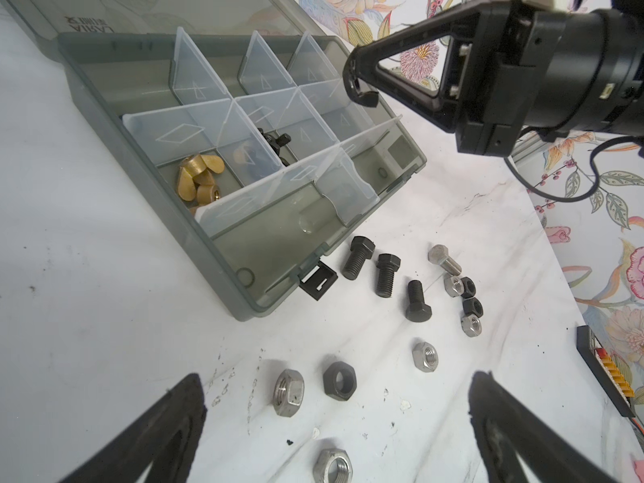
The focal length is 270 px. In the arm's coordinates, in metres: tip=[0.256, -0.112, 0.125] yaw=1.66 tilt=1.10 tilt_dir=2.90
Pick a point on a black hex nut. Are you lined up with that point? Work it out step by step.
Black hex nut: pixel (469, 287)
Spot straight below the gripper: (237, 398)
Error right in the image ≈ 0.290 m
Error up in the image ≈ 0.127 m
Image right, in the arm's axes = (cos(yaw), sin(yaw)) = (cos(1.66), sin(1.66)) = (-0.089, 0.996)
Image up, in the arm's axes = (-sin(yaw), cos(yaw)) = (-0.996, -0.089)
Move = error right × image right + error up × image up = 0.290 × (-0.089, 0.996) + 0.127 × (-0.996, -0.089) = (-0.152, 0.278) m
Goal = tip + move = (0.256, -0.112) + (-0.152, 0.278) = (0.104, 0.166) m
Length of the move = √((-0.152)² + 0.278²) = 0.317 m
Lined up (within 0.02 m)? 0.317 ≥ 0.02, so no
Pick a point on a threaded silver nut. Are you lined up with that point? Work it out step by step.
Threaded silver nut: pixel (469, 323)
Spot straight below the gripper: (237, 398)
Error right in the image ≈ 0.268 m
Error up in the image ≈ 0.078 m
Image right, in the arm's axes = (cos(yaw), sin(yaw)) = (cos(1.66), sin(1.66)) = (-0.089, 0.996)
Image up, in the arm's axes = (-sin(yaw), cos(yaw)) = (-0.996, -0.089)
Move = error right × image right + error up × image up = 0.268 × (-0.089, 0.996) + 0.078 × (-0.996, -0.089) = (-0.102, 0.260) m
Goal = tip + move = (0.256, -0.112) + (-0.102, 0.260) = (0.154, 0.148) m
Length of the move = √((-0.102)² + 0.260²) = 0.279 m
Lined up (within 0.02 m)? 0.279 ≥ 0.02, so no
